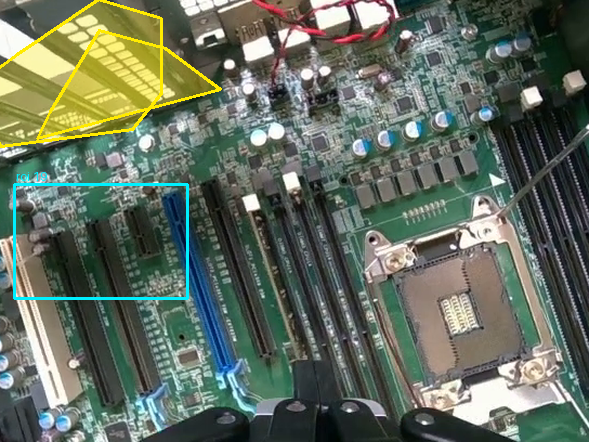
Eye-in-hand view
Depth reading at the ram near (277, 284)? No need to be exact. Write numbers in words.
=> Twenty-one centimetres
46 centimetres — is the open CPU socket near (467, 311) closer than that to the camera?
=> Yes
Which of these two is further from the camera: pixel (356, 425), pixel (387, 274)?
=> Pixel (387, 274)
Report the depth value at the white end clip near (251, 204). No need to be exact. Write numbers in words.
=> Twenty centimetres
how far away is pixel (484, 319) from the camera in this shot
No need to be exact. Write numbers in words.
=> Twenty-one centimetres
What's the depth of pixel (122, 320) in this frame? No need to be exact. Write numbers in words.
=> Twenty-one centimetres
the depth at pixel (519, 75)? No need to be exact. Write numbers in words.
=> Twenty-one centimetres
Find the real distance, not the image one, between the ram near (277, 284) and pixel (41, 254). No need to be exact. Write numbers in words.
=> Twelve centimetres
